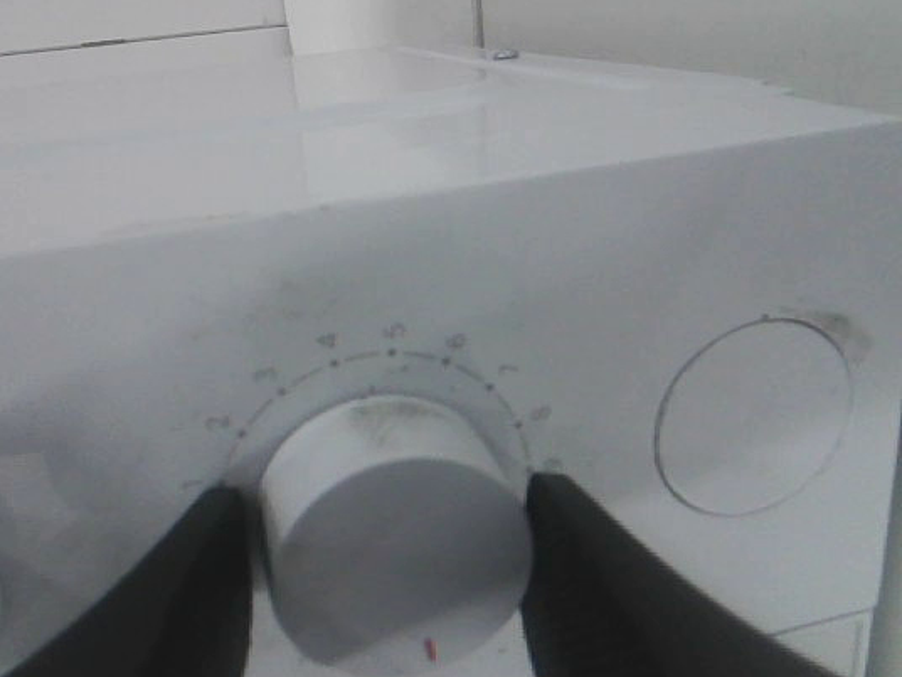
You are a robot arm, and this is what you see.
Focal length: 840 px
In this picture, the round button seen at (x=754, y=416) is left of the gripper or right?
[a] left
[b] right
[b]

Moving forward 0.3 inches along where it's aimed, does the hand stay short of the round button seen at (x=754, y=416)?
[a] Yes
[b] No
[a]

